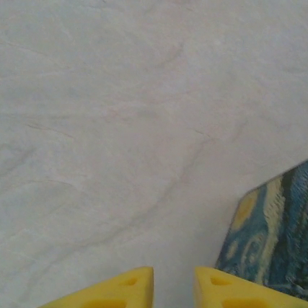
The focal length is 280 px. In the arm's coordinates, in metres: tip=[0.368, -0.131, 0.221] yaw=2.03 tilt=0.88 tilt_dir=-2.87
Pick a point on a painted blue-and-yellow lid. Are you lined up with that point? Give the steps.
Painted blue-and-yellow lid: at (284, 231)
Where the gripper would land, going straight down: (127, 289)
Error right in the picture ≈ 0.101 m
Error up in the picture ≈ 0.037 m
Picture right, in the arm's axes = (cos(yaw), sin(yaw)) = (cos(2.03), sin(2.03)) = (-0.443, 0.896)
Picture up, in the arm's axes = (-sin(yaw), cos(yaw)) = (-0.896, -0.443)
Move = error right × picture right + error up × picture up = 0.101 × (-0.443, 0.896) + 0.037 × (-0.896, -0.443) = (-0.078, 0.074) m
New position = tip + move = (0.368, -0.131) + (-0.078, 0.074) = (0.290, -0.057) m
Length of the move = √((-0.078)² + 0.074²) = 0.108 m
Lined up (within 0.02 m)? 0.108 ≥ 0.02, so no
